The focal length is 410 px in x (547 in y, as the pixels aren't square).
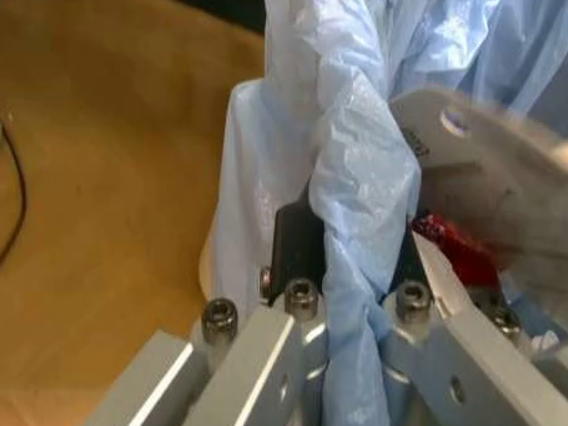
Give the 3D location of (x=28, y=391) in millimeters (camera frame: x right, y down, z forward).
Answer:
(-464, 242, 760)

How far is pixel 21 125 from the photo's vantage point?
93.4 centimetres

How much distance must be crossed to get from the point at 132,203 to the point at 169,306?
0.212 m

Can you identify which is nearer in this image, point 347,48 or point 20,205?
point 347,48

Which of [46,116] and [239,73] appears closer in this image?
[46,116]

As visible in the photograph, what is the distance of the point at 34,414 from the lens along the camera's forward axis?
2.473 feet

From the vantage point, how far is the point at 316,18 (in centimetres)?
11.0

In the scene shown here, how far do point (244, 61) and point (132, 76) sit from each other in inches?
15.32

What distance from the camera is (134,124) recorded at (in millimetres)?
1077

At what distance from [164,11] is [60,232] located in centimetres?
65.2

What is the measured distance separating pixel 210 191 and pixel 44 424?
1.759ft

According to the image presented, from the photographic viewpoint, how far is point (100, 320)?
862mm

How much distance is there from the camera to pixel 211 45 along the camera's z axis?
52.35 inches

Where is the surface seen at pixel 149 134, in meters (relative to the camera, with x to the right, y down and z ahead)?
(-0.356, -0.158, 1.087)

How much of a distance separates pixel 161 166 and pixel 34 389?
1.541ft

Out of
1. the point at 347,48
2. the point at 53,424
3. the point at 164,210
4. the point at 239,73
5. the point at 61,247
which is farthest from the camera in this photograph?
the point at 239,73

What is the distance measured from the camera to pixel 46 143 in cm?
94.8

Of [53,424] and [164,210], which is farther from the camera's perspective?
[164,210]

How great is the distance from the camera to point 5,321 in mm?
785

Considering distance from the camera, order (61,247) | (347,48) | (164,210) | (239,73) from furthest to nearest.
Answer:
(239,73) > (164,210) > (61,247) > (347,48)

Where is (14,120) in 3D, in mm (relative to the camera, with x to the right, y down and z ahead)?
(-609, -158, 932)

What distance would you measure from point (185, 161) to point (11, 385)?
53.8cm

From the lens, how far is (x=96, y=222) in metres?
0.935
